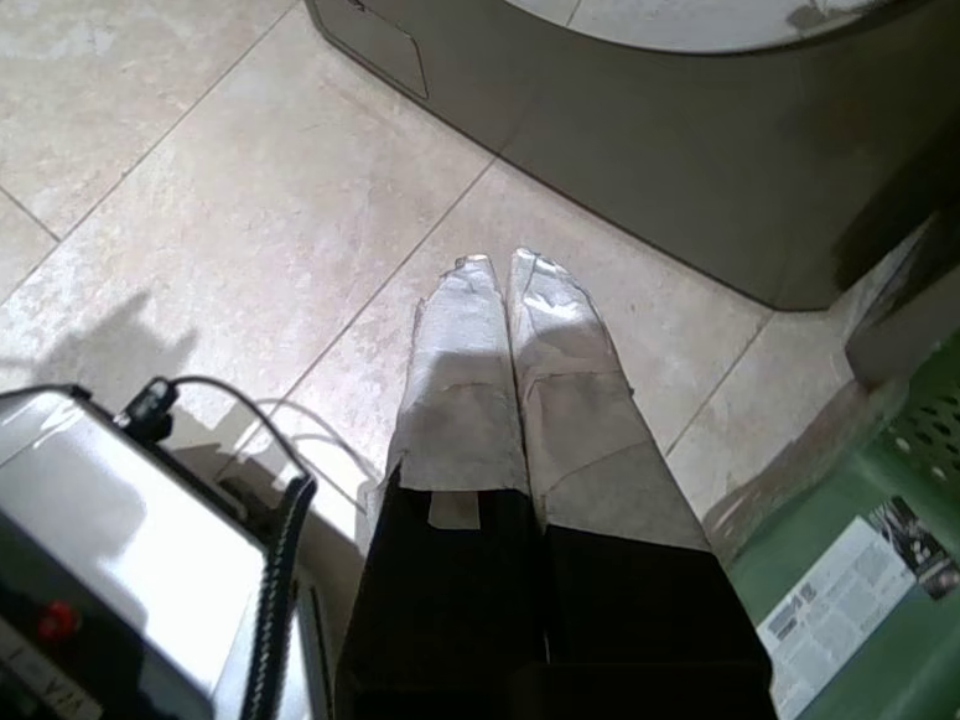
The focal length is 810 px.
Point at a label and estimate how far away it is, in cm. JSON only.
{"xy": [815, 627], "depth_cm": 71.9}
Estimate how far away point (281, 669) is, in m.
0.524
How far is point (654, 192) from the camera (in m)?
0.741
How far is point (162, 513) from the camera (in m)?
0.578
